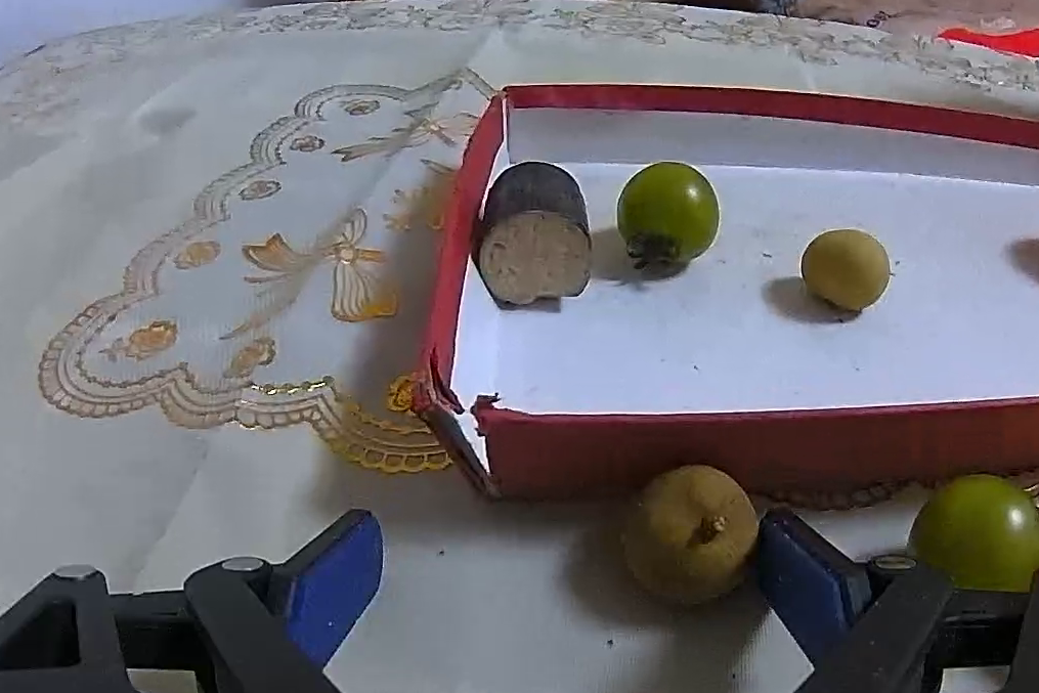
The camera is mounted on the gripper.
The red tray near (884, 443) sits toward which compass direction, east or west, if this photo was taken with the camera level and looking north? east
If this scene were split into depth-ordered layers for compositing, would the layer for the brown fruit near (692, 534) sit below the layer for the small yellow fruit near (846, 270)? no
